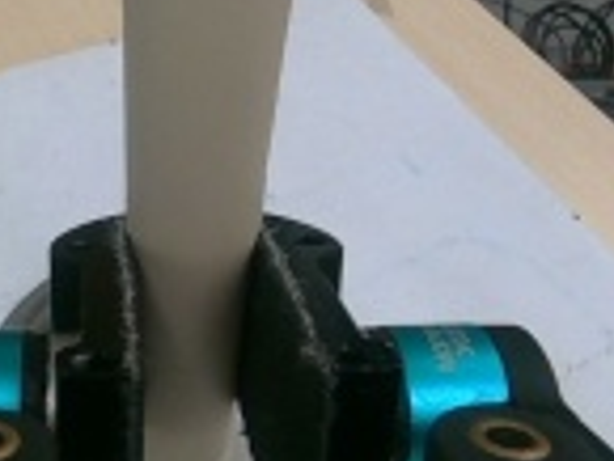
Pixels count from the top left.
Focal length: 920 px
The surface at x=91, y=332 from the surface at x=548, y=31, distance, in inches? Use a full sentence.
A string stretched from the surface at x=91, y=332 to the surface at x=548, y=31 would measure 63.0 in.
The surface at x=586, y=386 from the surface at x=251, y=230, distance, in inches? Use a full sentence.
A string stretched from the surface at x=586, y=386 to the surface at x=251, y=230 would measure 12.0 in.
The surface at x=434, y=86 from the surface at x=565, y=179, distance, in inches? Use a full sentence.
A string stretched from the surface at x=434, y=86 to the surface at x=565, y=179 would measure 2.9 in.
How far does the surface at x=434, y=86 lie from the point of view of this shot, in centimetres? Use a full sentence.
The depth of the surface at x=434, y=86 is 47.9 cm.
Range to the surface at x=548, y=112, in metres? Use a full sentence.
From the lens, the surface at x=548, y=112 is about 0.501 m away.
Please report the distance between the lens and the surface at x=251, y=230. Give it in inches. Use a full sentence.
Seen from the camera, the surface at x=251, y=230 lies at a depth of 3.9 in.
